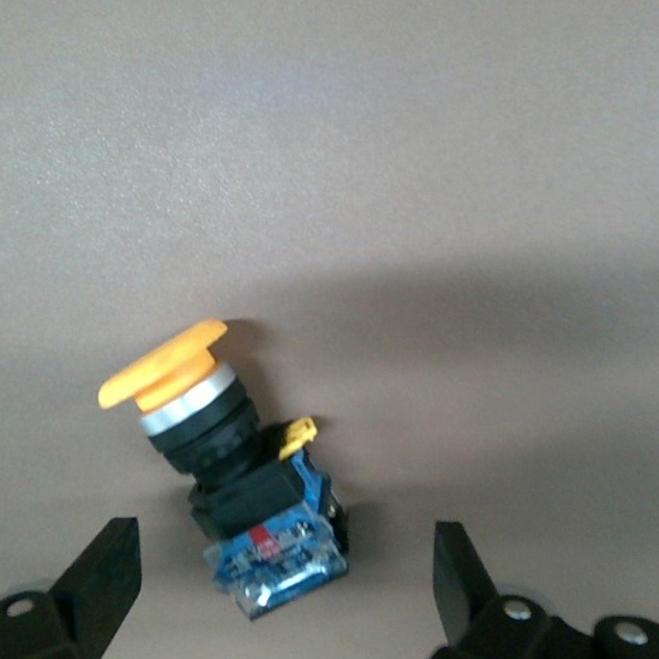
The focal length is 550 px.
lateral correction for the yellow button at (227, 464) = left
